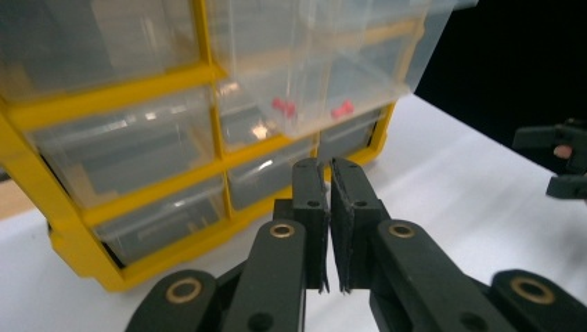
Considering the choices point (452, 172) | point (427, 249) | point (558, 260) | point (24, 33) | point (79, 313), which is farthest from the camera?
point (452, 172)

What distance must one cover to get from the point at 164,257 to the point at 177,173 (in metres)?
0.11

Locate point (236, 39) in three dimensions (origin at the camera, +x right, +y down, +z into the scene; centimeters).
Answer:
(-3.4, -7.6, 17.9)

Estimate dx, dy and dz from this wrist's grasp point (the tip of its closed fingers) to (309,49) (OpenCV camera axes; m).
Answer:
(-0.003, -0.059, 0.020)

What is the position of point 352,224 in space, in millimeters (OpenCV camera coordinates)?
(15, 15, 79)

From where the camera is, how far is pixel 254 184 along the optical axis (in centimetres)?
34.8

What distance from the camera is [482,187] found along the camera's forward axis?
451 mm

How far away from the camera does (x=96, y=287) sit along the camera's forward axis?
0.31 meters

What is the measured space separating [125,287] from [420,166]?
427mm

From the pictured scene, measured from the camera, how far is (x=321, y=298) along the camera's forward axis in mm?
318

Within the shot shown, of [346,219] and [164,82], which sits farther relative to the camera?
[164,82]

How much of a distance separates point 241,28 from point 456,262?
353mm

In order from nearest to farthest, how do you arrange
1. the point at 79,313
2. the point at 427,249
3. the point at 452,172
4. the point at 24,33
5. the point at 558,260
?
the point at 427,249, the point at 24,33, the point at 79,313, the point at 558,260, the point at 452,172

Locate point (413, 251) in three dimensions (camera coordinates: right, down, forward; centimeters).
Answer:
(2.5, 1.8, 6.4)

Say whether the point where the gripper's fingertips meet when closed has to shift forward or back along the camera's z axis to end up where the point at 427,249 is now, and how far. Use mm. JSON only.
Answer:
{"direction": "back", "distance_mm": 50}

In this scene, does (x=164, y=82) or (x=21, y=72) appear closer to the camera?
(x=21, y=72)

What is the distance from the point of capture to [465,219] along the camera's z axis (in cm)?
40.7

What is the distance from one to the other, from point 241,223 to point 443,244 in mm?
253

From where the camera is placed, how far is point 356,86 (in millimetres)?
173

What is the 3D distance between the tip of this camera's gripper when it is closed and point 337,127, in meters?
0.25

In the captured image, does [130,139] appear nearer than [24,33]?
No

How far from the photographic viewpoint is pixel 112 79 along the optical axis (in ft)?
0.63

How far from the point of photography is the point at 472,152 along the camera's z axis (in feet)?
1.67

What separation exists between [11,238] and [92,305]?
0.14m

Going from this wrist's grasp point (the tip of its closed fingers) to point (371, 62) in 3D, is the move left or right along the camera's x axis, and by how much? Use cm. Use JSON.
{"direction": "right", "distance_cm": 3.4}

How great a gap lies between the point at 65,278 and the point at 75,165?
185 millimetres

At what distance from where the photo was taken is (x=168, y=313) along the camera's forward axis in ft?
0.17
